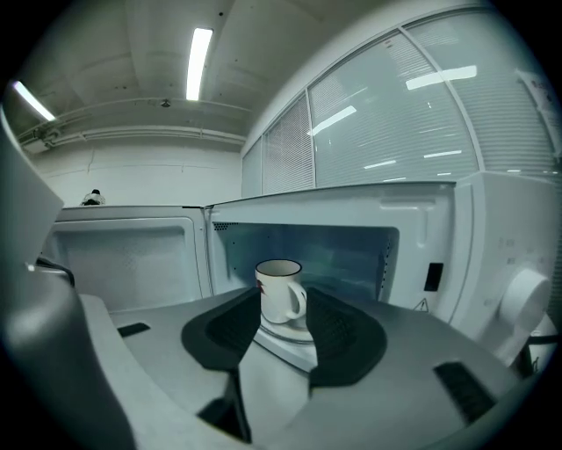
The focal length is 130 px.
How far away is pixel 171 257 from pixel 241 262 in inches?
6.41

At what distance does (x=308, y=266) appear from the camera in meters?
0.42

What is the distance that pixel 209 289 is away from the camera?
242 mm

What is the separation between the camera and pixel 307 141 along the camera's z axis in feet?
3.70

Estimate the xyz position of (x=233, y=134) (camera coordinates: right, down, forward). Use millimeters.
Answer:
(-1049, -1977, 2516)

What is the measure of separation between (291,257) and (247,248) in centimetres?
17.5

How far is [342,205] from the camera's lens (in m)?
0.10

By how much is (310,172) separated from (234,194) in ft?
7.26

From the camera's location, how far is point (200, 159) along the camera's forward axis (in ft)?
8.28

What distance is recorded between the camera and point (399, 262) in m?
0.08

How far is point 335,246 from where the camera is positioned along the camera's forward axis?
361 millimetres

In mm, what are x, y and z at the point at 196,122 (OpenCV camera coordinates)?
(-1845, -2207, 2191)

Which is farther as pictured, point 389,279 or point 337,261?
point 337,261

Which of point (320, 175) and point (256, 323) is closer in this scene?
point (256, 323)

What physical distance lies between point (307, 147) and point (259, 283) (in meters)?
1.28

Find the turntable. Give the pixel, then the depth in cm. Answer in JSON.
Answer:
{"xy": [288, 334], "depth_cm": 17.4}

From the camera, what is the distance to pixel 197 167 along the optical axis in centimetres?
250.0

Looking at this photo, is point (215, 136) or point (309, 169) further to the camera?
point (215, 136)
